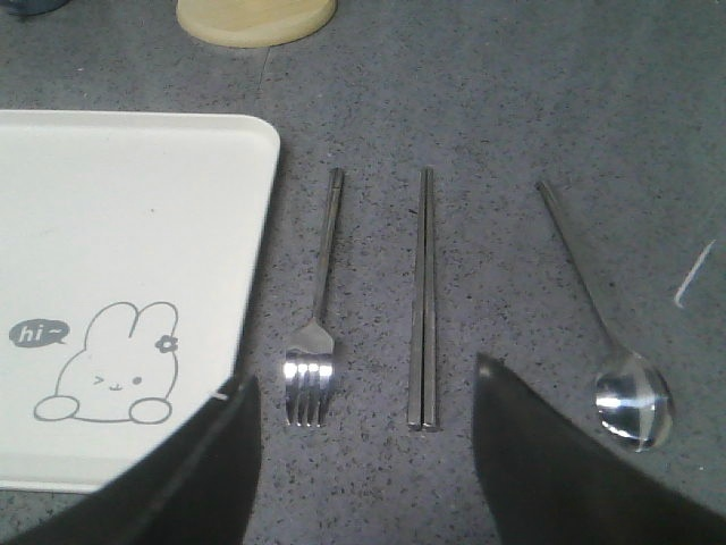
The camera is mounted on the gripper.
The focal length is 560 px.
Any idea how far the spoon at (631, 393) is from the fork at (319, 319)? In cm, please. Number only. 16.1
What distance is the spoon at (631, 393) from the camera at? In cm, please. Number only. 27.7
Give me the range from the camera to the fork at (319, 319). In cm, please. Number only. 30.2
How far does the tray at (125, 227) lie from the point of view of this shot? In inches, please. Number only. 14.0
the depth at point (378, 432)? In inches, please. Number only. 10.6
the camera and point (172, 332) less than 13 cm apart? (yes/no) no
